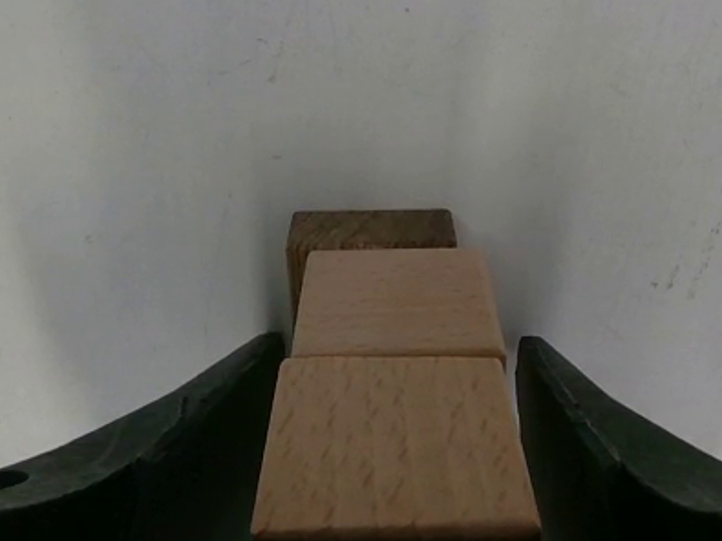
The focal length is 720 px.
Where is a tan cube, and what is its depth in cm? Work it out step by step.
Pixel: (395, 529)
Endpoints: (253, 528), (538, 526)
Apparent size = sqrt((538 - 253)^2 + (528 - 526)^2) = 285 px
Actual size ≈ 2.9 cm
Depth = focal length * actual size / apparent size = 720 * 2.9 / 285 = 7.3 cm
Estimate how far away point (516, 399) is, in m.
0.143
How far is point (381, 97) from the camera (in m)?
0.125
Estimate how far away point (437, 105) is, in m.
0.126
